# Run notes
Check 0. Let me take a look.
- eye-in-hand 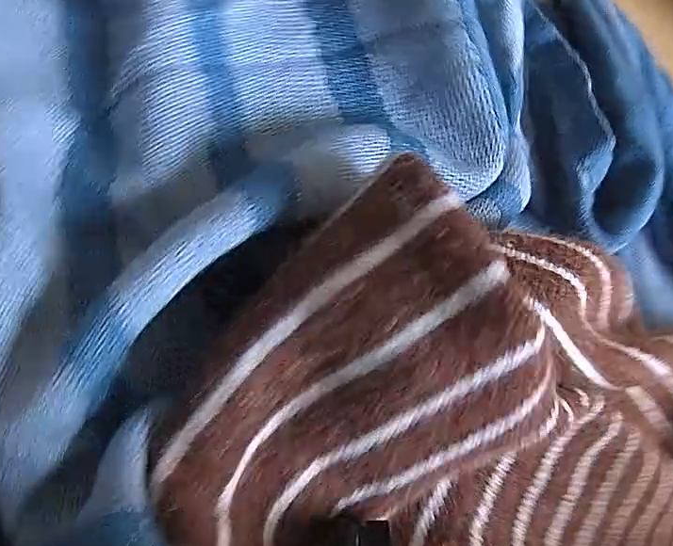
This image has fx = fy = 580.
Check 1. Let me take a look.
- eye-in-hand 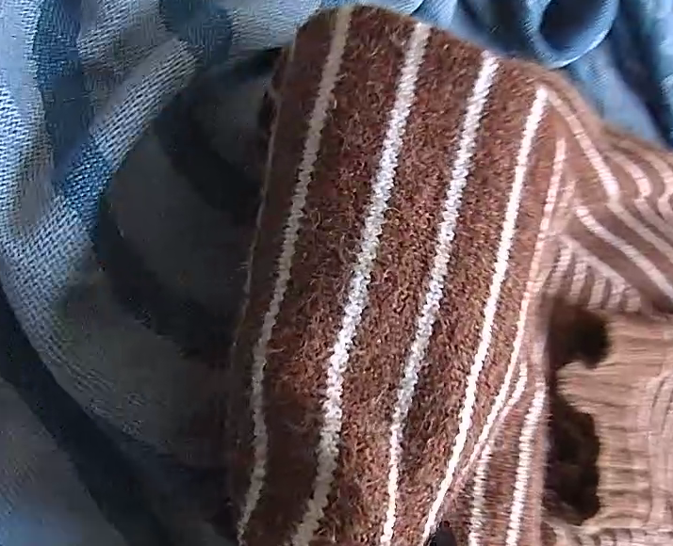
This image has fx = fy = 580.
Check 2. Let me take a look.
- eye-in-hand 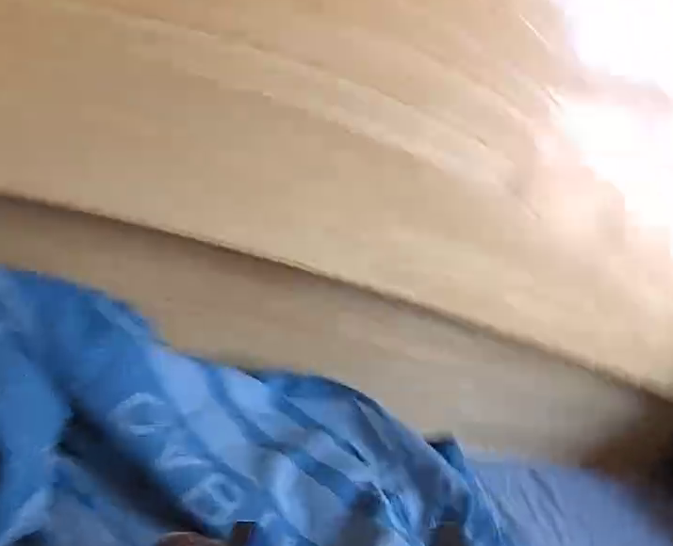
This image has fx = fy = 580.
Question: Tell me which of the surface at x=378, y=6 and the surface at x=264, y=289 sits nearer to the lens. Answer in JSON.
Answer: {"value": "surface at x=378, y=6"}

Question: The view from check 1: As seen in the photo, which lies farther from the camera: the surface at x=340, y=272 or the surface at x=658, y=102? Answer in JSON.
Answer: {"value": "surface at x=658, y=102"}

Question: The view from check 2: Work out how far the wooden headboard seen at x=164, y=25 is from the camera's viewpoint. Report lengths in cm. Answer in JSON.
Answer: {"value_cm": 24.9}

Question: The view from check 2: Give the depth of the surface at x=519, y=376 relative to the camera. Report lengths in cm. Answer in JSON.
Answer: {"value_cm": 44.2}

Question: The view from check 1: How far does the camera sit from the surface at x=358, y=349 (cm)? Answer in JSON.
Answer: {"value_cm": 9.0}

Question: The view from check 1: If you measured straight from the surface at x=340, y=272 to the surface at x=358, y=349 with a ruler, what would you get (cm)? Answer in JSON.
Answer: {"value_cm": 1.2}

